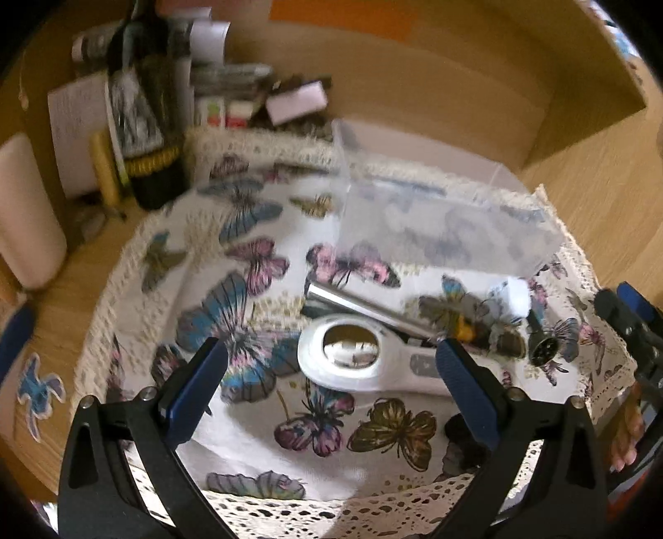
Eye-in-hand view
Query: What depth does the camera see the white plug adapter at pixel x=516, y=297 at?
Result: It's 18.0 centimeters away.
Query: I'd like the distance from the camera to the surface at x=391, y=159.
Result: 31.9 centimeters.
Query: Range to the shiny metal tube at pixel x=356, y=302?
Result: 18.6 centimeters.
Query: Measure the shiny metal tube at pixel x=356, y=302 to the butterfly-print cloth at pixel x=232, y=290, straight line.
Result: About 9.0 centimeters apart.
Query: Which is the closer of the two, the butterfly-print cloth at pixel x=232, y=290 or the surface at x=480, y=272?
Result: That's the butterfly-print cloth at pixel x=232, y=290.
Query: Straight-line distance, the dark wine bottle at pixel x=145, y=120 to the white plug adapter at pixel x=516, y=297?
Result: Roughly 36.5 centimeters.
